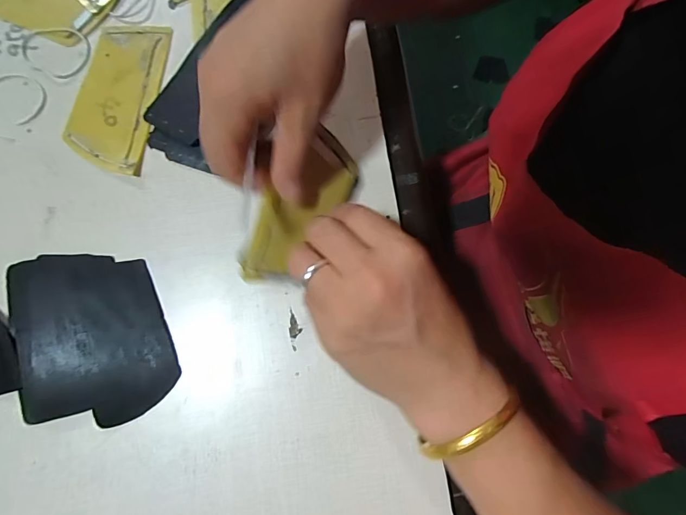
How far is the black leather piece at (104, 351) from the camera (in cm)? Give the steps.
Edge pixels: (14, 344), (174, 344)
Actual size ≈ 11.2 cm
Size in the image = 174 - 14 = 160 px
Focal length ≈ 390 px
Depth = focal length * actual size / size in the image = 390 * 11.2 / 160 = 27.3 cm
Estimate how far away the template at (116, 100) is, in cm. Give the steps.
Edge pixels: (136, 26), (101, 168)
Actual size ≈ 11.4 cm
Size in the image = sqrt((136 - 101)^2 + (168 - 26)^2) = 146 px
Depth = focal length * actual size / size in the image = 390 * 11.4 / 146 = 30.5 cm
